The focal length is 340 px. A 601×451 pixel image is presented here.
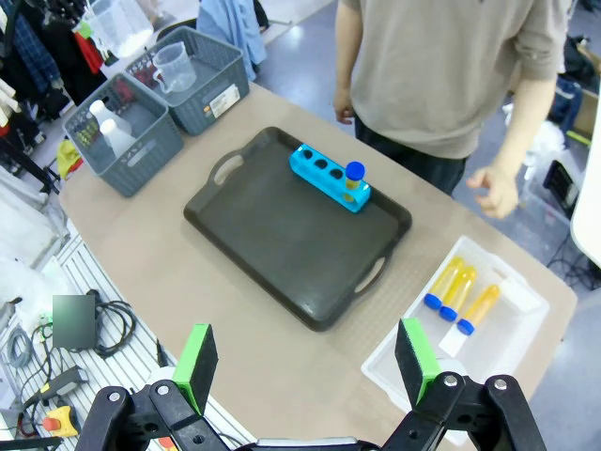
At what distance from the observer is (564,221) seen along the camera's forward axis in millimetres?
1365

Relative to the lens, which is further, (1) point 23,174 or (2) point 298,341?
(1) point 23,174

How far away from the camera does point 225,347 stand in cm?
59.6

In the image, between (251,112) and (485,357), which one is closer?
(485,357)

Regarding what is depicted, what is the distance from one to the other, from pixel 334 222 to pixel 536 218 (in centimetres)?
150.8

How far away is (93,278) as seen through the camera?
830 millimetres

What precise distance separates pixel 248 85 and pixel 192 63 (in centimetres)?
25.5

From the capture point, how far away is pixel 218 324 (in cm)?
61.5

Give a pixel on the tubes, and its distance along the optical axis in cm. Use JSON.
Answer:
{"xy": [443, 283], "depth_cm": 57.2}

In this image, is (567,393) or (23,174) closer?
(567,393)

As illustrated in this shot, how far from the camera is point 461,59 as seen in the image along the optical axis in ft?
1.61

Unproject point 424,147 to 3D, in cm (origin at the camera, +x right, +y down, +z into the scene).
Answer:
(28.0, -19.2, 72.0)

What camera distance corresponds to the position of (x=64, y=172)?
1660mm

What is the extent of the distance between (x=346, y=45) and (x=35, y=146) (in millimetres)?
2805

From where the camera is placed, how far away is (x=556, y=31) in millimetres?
367

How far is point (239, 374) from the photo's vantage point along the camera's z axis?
0.57 m

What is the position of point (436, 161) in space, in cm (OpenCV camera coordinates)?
(32.2, -16.9, 75.8)

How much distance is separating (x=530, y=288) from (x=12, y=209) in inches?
88.03
